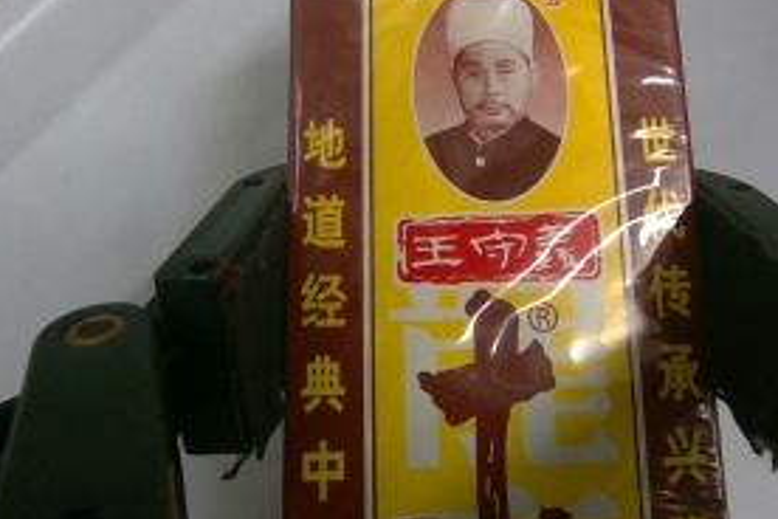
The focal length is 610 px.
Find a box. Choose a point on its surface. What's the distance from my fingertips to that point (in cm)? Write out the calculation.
Where the fingertips would meet: at (487, 224), depth ~ 11.2 cm
Box: at (500, 399), depth ~ 7.3 cm
Forward = object depth - fingertip depth = 7.3 - 11.2 = -3.9 cm
Right of the fingertips ~ -0.2 cm
Down from the fingertips ~ 1.9 cm
Straight-line distance = sqrt(forward**2 + right**2 + down**2) = sqrt((-3.9)**2 + (-0.2)**2 + 1.9**2) = 4.3 cm
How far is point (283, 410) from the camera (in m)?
0.076
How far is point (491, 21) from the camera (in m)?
0.083
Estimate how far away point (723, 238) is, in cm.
7.4
